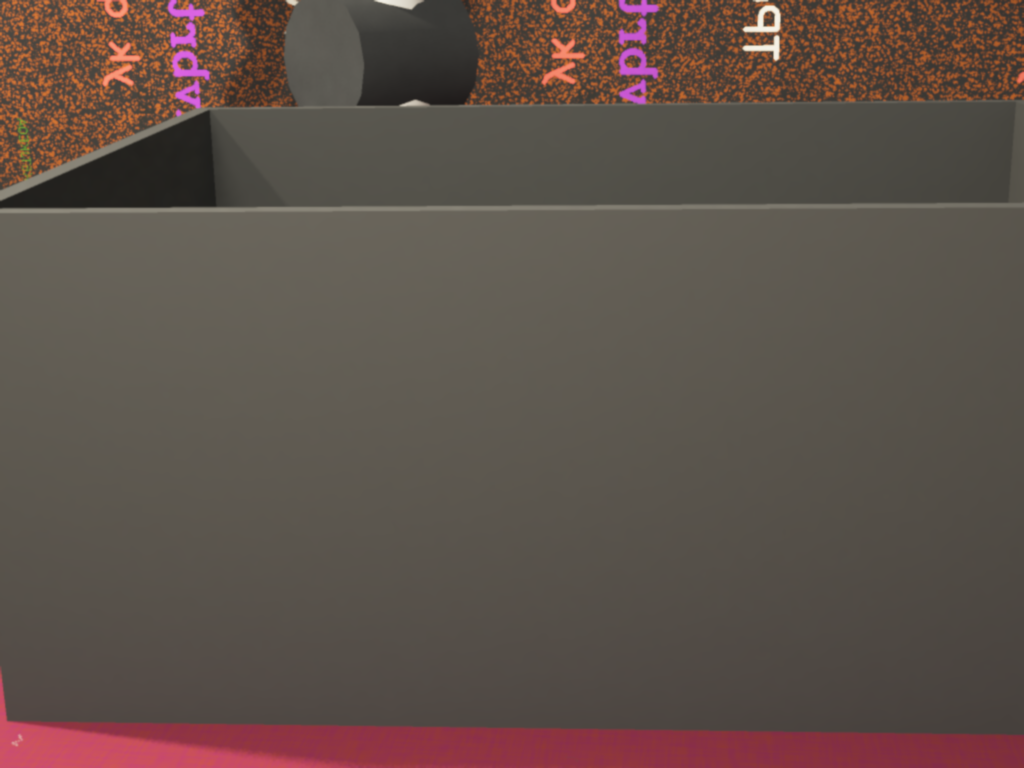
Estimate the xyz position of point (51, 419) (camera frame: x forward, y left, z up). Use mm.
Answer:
(473, 143, -11)

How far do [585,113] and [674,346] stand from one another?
0.971ft

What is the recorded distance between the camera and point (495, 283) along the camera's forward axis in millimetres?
454

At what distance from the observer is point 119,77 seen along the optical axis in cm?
119.6

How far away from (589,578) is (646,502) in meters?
0.03

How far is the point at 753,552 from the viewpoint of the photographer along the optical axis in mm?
473

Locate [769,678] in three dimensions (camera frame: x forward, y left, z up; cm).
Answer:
(48.5, -8.2, -9.4)

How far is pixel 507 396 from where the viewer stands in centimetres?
46.3

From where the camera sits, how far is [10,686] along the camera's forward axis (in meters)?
0.50

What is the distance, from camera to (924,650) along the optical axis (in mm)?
479

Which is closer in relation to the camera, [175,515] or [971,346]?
[971,346]

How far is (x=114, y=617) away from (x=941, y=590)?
0.864 feet

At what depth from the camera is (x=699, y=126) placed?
72.6 centimetres

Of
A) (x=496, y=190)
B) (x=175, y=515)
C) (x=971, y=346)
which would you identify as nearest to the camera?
(x=971, y=346)

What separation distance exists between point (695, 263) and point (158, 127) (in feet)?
1.02

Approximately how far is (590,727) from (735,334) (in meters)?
0.14

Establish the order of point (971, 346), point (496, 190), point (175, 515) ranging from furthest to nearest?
1. point (496, 190)
2. point (175, 515)
3. point (971, 346)

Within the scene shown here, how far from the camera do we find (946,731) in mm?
487

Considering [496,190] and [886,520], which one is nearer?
[886,520]

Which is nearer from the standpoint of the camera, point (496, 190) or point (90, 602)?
point (90, 602)

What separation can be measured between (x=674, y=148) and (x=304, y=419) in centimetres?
32.2

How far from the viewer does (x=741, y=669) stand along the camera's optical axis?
48.5 centimetres

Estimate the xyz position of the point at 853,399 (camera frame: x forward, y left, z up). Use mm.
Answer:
(458, -103, -5)
